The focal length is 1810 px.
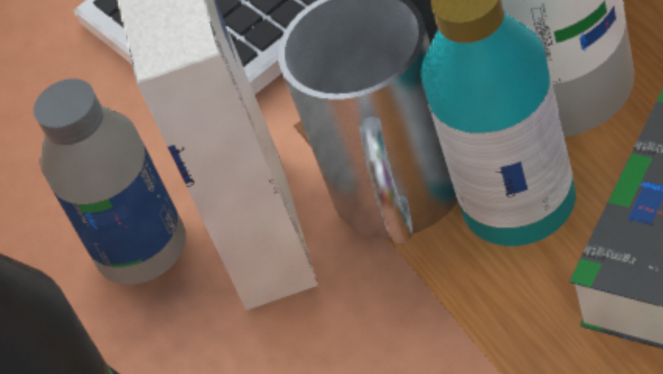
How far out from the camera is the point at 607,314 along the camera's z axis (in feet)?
2.678

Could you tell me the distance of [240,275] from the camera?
86.5cm

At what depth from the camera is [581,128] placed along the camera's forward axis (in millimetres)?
902

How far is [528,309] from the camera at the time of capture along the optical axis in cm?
84.5

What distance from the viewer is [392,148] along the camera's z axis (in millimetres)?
842

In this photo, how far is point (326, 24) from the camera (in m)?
0.865

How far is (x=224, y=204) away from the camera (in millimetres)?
826

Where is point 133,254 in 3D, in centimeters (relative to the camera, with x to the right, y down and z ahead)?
(-9.8, 3.3, 89.6)

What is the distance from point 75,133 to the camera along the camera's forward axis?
84.1 centimetres

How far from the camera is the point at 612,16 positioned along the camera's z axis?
865 millimetres
